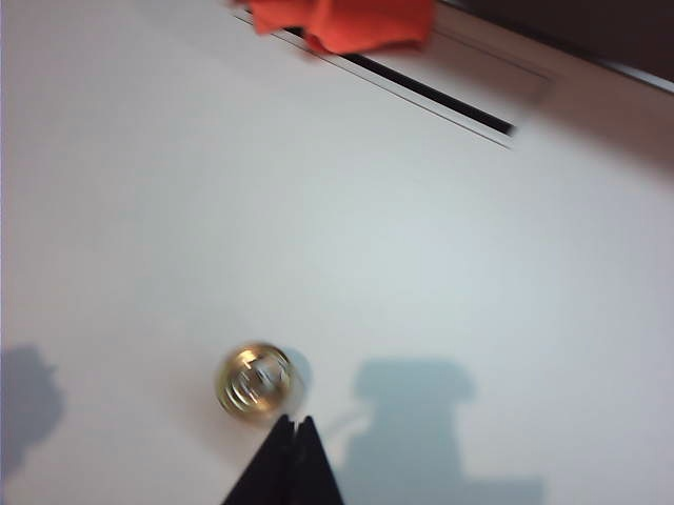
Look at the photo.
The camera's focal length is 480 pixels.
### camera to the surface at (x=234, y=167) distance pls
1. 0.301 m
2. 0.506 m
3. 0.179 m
2

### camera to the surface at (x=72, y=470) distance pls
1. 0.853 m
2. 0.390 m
2

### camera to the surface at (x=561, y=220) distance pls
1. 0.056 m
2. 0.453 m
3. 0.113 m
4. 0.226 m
2

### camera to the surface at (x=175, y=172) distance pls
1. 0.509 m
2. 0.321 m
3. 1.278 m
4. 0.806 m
1

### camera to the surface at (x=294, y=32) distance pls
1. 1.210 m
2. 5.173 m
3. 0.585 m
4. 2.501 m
3

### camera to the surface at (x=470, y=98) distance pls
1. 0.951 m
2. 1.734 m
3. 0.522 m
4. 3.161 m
3

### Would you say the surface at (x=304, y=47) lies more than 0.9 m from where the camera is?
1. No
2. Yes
1

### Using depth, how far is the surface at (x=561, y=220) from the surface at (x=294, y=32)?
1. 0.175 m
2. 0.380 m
2

